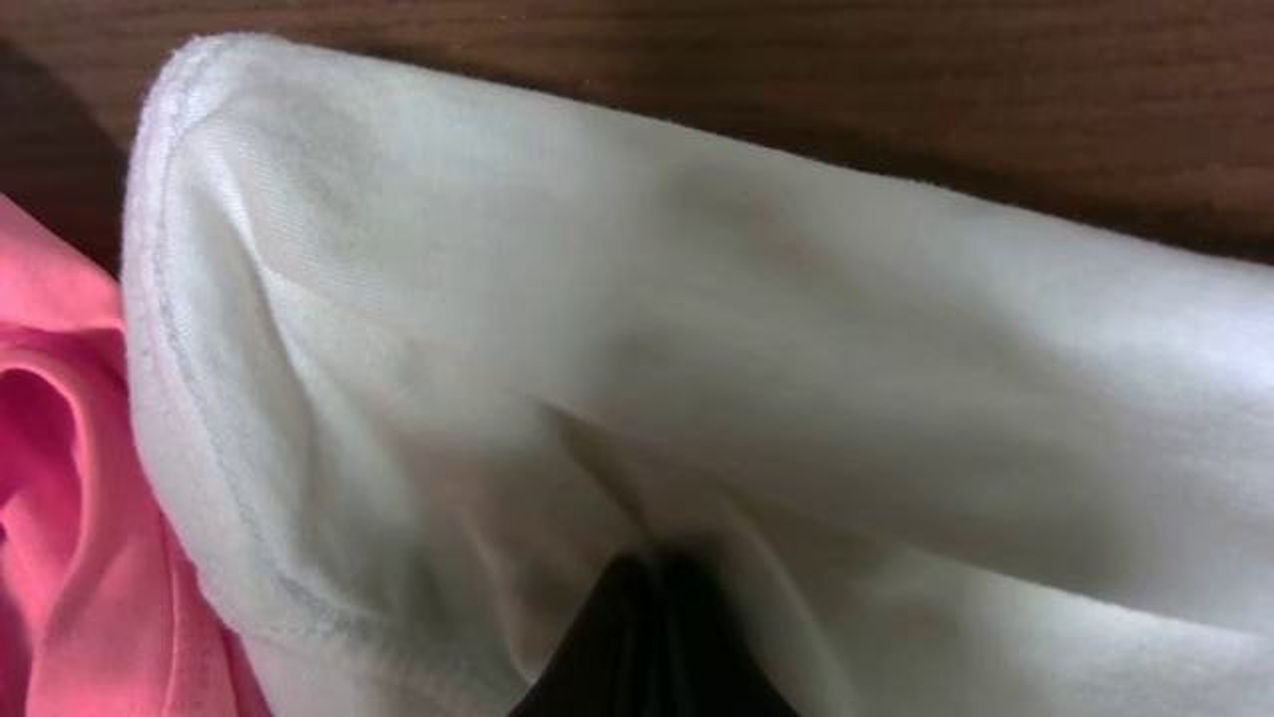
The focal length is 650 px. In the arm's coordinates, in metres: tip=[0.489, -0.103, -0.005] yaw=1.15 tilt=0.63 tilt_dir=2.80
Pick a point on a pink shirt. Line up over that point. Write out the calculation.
Pink shirt: pixel (116, 646)
Going straight down, the gripper lands at: (636, 585)
Error right in the picture ≈ -0.072 m
Error up in the picture ≈ -0.008 m
Picture right, in the arm's axes = (cos(yaw), sin(yaw)) = (cos(1.15), sin(1.15)) = (0.408, 0.913)
Picture up, in the arm's axes = (-sin(yaw), cos(yaw)) = (-0.913, 0.408)
Move = error right · picture right + error up · picture up = -0.072 · (0.408, 0.913) + (-0.008) · (-0.913, 0.408) = (-0.022, -0.069) m
New position = tip + move = (0.489, -0.103) + (-0.022, -0.069) = (0.467, -0.172) m
Distance to move = √((-0.022)² + (-0.069)²) = 0.072 m
Lined up already (within 0.02 m)? 0.072 ≥ 0.02, so no
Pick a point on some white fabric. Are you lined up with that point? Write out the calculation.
White fabric: pixel (546, 331)
Going straight down, the gripper lands at: (636, 585)
Error right in the picture ≈ -0.014 m
Error up in the picture ≈ 0.040 m
Picture right, in the arm's axes = (cos(yaw), sin(yaw)) = (cos(1.15), sin(1.15)) = (0.408, 0.913)
Picture up, in the arm's axes = (-sin(yaw), cos(yaw)) = (-0.913, 0.408)
Move = error right · picture right + error up · picture up = -0.014 · (0.408, 0.913) + 0.040 · (-0.913, 0.408) = (-0.042, 0.004) m
New position = tip + move = (0.489, -0.103) + (-0.042, 0.004) = (0.447, -0.099) m
Distance to move = √((-0.042)² + 0.004²) = 0.042 m
Lined up (within 0.02 m)? 0.042 ≥ 0.02, so no
